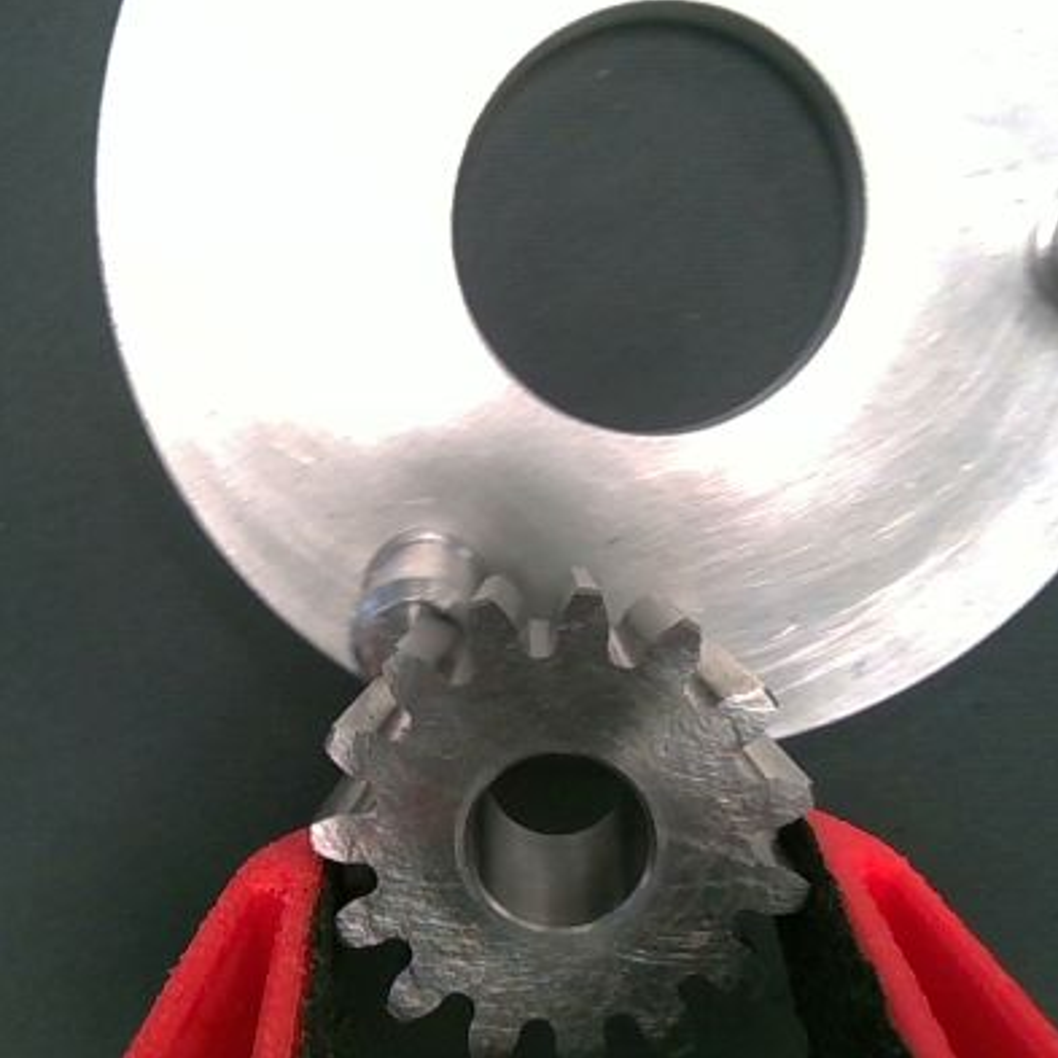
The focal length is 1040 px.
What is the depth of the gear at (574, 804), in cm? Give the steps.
True span ≈ 4.0 cm
Edges: (401, 1016), (703, 647)
Apparent span = √((703 − 401)² + (1016 − 647)²) = 477 px
Distance from the camera = focal length × true span / apparent span = 1040 × 4.0 / 477 = 8.7 cm
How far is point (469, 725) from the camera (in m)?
0.083
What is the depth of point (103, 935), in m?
0.155
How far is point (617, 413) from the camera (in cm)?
13.3
